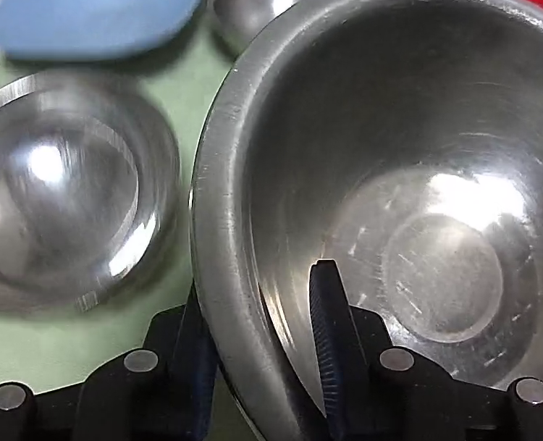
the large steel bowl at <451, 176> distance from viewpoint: 195 millimeters
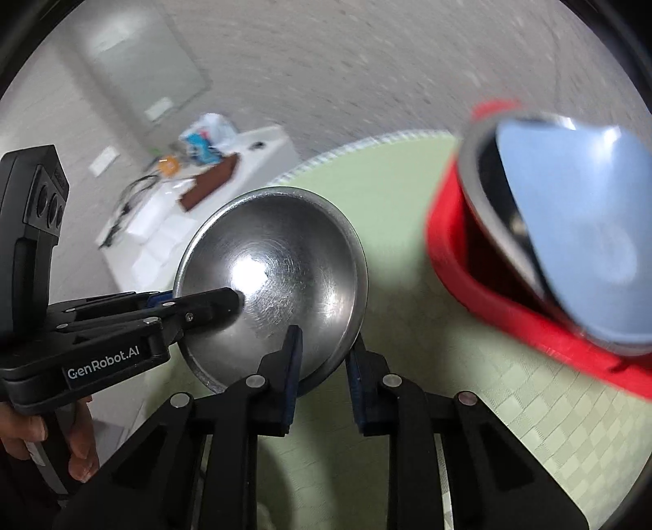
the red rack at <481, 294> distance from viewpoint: 86 millimeters
